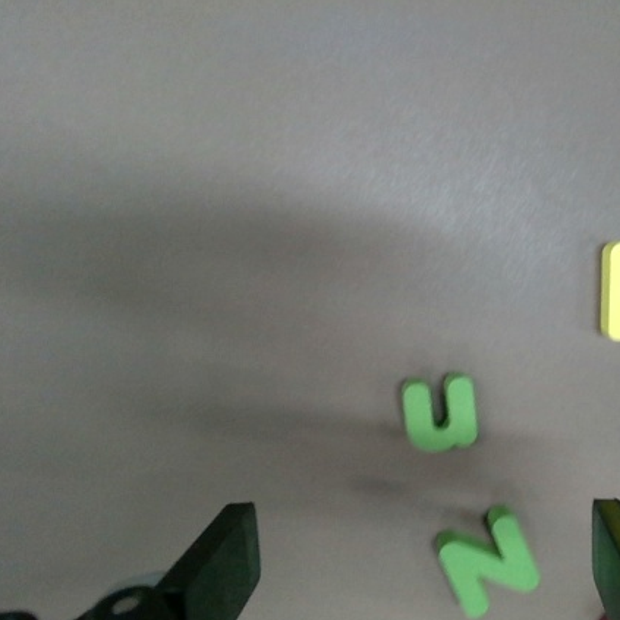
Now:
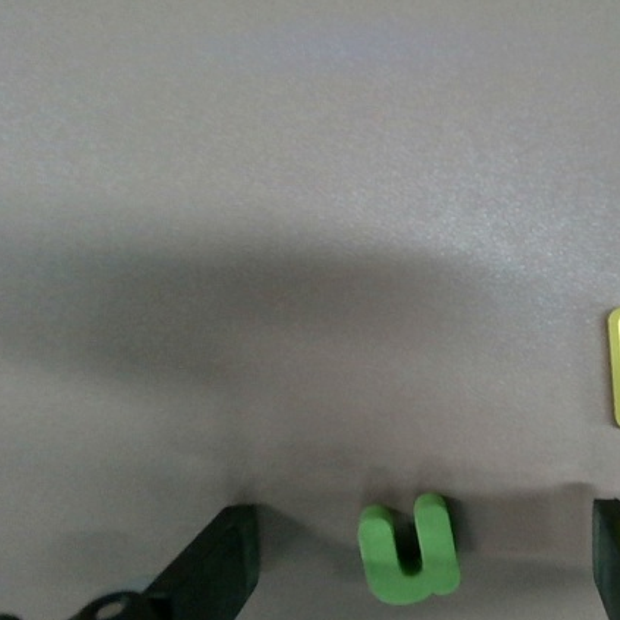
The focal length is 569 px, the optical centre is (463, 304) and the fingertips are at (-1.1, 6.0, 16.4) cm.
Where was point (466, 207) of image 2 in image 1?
[485, 162]
